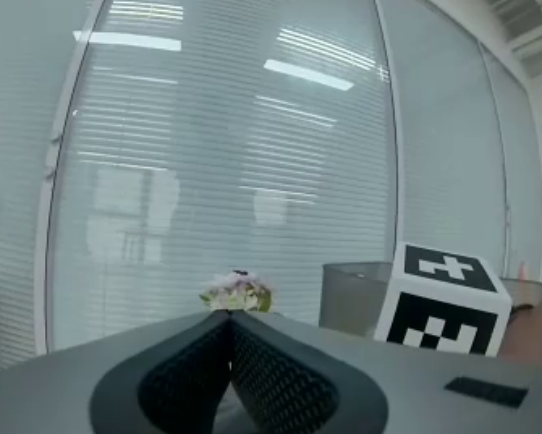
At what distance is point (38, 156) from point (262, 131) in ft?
2.065

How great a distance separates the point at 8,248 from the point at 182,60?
718 mm

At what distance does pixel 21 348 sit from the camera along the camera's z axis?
0.430 m

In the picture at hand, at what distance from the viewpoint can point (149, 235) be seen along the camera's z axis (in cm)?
57.9

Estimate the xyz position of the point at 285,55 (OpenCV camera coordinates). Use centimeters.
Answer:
(6.4, -53.0, 71.6)

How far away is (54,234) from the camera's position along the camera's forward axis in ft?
1.558

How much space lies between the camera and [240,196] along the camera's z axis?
66.9 centimetres

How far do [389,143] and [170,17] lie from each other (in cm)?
87.7

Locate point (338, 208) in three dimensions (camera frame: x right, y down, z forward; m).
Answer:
(0.219, -0.027, 0.793)

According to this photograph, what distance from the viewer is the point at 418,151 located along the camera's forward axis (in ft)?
3.051

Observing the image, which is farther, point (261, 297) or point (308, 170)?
point (308, 170)

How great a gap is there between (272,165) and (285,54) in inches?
15.48

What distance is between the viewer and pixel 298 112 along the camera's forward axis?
0.733 m

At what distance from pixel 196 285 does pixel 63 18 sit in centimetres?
90.9

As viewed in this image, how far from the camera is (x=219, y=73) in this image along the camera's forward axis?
635mm

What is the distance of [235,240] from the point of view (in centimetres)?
66.7

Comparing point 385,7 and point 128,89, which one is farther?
point 385,7

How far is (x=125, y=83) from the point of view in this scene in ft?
1.750

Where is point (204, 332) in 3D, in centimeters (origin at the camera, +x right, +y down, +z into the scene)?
(-2.4, 4.5, 8.8)

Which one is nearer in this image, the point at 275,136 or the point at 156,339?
the point at 156,339

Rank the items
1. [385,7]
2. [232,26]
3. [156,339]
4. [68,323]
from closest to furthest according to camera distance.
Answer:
[156,339] < [68,323] < [232,26] < [385,7]

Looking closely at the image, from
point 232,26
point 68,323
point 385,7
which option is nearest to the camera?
point 68,323

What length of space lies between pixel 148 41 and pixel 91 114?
0.280m
